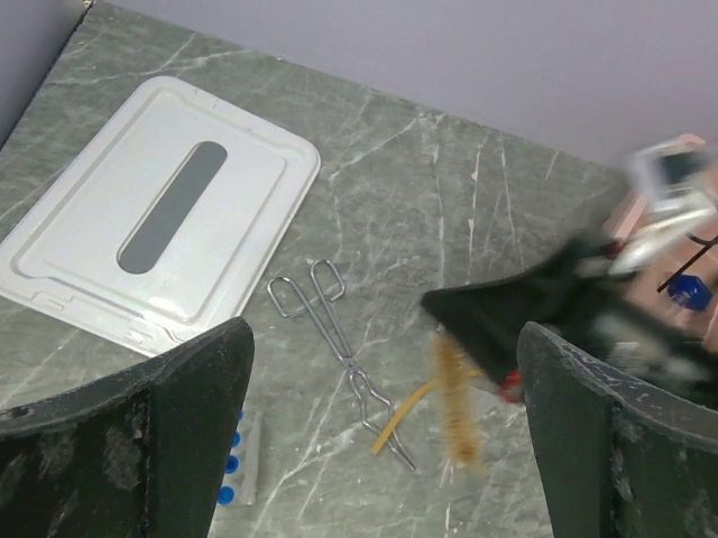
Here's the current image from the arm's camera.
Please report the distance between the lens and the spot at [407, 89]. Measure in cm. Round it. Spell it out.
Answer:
sixty-four centimetres
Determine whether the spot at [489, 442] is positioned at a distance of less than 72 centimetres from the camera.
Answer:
yes
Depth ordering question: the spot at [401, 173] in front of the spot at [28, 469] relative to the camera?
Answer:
no
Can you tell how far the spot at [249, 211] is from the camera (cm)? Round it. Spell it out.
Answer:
fifty-three centimetres
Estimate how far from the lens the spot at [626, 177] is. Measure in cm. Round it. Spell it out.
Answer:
sixty-nine centimetres
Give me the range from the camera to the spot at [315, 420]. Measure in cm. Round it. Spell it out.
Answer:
forty-seven centimetres
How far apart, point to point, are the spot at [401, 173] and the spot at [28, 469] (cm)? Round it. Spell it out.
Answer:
fifty-seven centimetres
